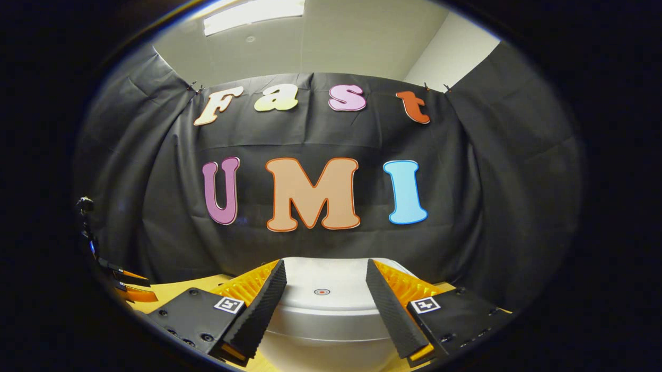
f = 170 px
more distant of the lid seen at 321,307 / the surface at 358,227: the surface at 358,227
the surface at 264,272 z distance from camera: 11 centimeters
